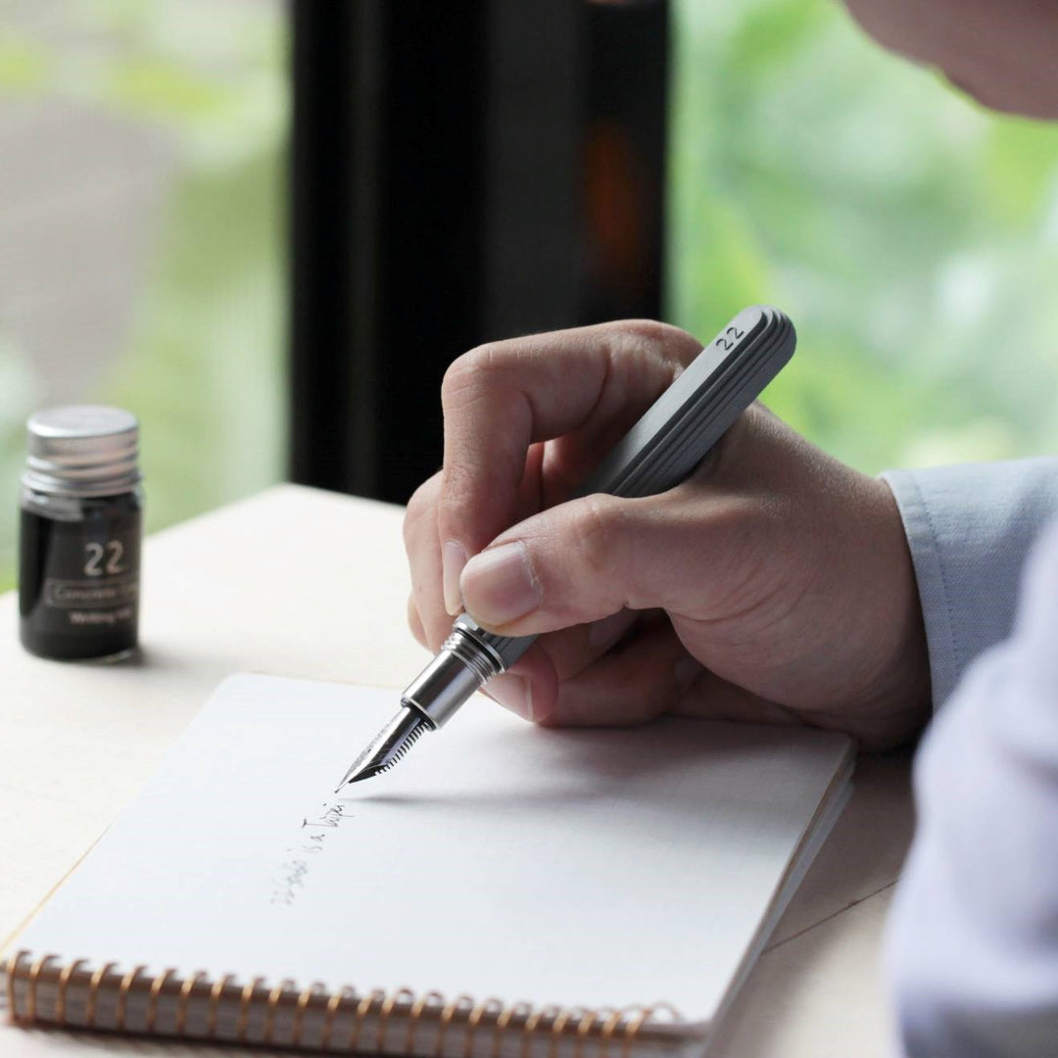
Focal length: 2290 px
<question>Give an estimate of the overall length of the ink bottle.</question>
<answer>5.1cm.</answer>
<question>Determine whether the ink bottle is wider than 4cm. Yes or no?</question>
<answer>No.</answer>
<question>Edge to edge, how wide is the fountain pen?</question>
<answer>1.2cm.</answer>
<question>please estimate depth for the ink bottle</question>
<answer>45.9cm.</answer>
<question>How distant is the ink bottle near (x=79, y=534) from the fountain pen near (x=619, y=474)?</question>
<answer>11.4cm.</answer>
